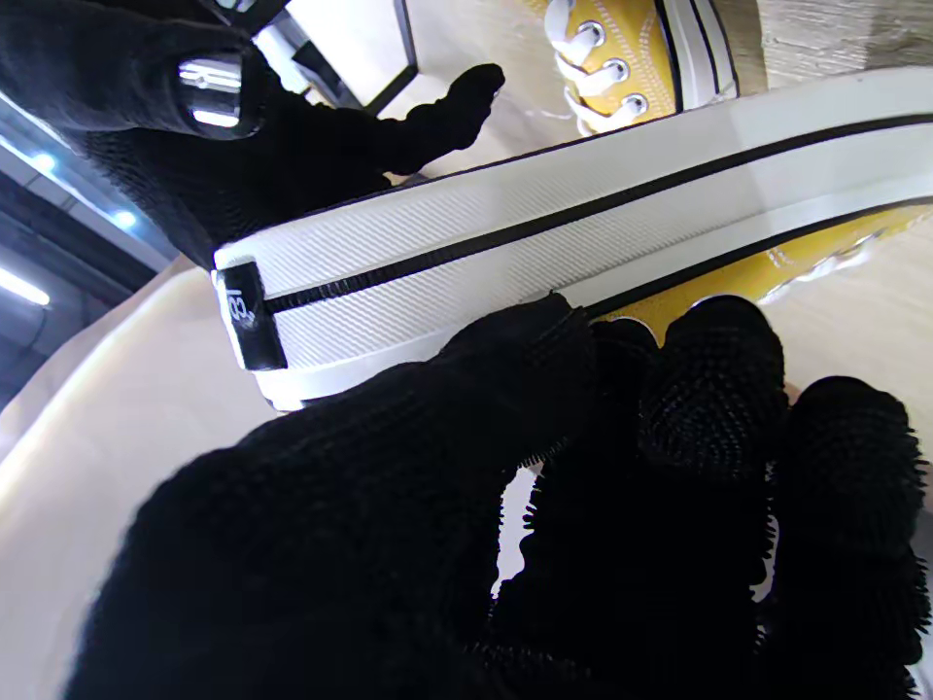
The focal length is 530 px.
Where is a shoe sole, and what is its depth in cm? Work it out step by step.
Position in the image: (706, 168)
Edges: (587, 139), (635, 299)
Apparent span = √((635 − 587)² + (299 − 139)²) = 167 px
True span ≈ 4.0 cm
Distance = focal length × true span / apparent span = 530 × 4.0 / 167 = 12.7 cm
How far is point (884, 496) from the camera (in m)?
0.091
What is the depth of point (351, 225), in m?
0.114
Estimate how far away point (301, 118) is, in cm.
19.0
